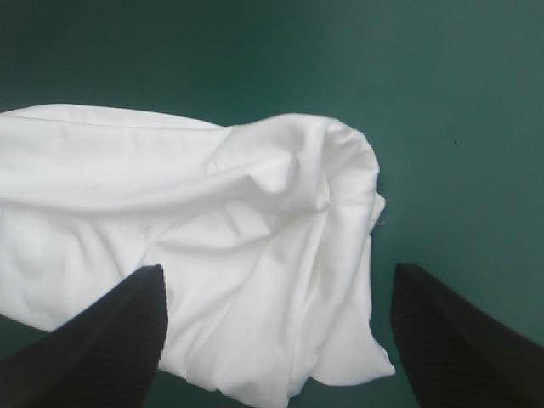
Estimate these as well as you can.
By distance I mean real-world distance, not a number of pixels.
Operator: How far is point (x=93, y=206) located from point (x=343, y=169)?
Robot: 0.184 meters
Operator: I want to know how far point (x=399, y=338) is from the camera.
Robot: 0.116 meters
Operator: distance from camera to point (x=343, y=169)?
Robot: 0.274 meters
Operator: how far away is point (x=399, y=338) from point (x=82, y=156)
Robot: 0.294 meters
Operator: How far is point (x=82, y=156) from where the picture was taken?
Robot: 0.335 meters
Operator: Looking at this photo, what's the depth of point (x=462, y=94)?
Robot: 0.273 meters
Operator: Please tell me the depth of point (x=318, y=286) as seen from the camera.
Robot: 0.256 meters
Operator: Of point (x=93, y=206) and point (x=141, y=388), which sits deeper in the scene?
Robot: point (x=93, y=206)
